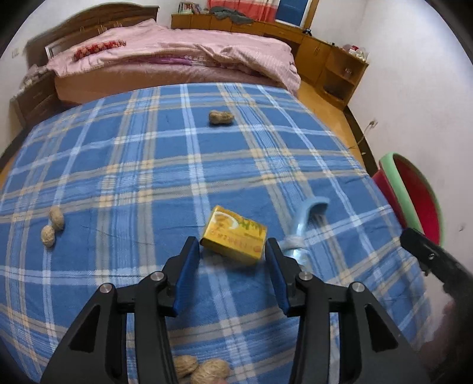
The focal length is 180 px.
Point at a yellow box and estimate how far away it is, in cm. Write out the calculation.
Location: (230, 235)
Edge pixels: (207, 224), (263, 249)
Apparent size = √((263 - 207)² + (249 - 224)²) = 61 px
True size ≈ 3.9 cm
Distance = focal length · true size / apparent size = 180 · 3.9 / 61 = 11.5 cm
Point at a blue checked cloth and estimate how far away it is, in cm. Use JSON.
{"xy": [137, 168], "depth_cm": 15.5}
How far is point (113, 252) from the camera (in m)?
0.109
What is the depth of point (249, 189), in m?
0.163
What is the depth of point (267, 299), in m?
0.111
